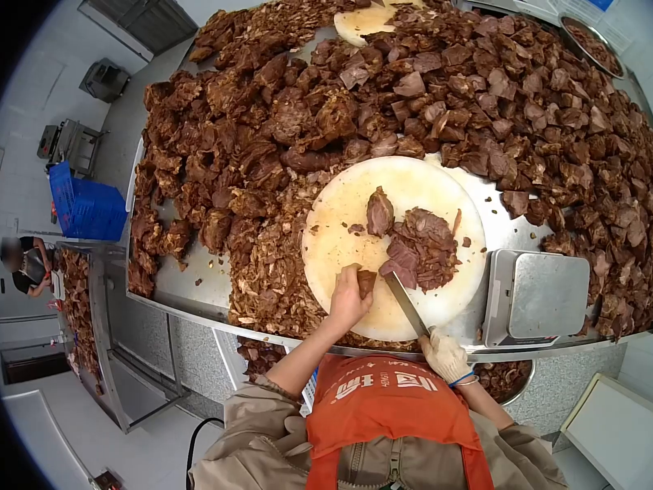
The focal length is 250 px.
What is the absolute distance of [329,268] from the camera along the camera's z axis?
1.929ft

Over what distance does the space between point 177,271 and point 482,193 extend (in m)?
0.95

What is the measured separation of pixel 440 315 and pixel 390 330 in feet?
0.40

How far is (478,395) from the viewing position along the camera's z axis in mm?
338

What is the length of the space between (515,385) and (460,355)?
130.2 cm

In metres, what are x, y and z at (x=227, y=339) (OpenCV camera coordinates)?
(-0.546, 0.496, 1.215)

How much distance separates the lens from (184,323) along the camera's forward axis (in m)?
1.74

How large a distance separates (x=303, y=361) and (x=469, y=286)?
39.6 centimetres

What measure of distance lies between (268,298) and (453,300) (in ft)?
1.45

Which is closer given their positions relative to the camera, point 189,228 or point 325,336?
point 325,336

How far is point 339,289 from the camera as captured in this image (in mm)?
480

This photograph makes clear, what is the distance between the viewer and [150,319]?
1773 mm

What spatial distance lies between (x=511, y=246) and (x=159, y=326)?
8.008 feet

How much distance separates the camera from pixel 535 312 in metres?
0.35

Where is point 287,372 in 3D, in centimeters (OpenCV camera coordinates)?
(-7.3, 22.0, 39.6)

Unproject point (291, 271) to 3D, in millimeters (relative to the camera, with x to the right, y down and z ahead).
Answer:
(-84, 63, 596)

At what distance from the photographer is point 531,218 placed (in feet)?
1.59

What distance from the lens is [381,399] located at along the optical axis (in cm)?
26.0

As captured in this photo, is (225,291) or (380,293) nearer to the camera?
(380,293)

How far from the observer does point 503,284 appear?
43.6 cm

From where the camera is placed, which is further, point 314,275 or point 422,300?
point 314,275
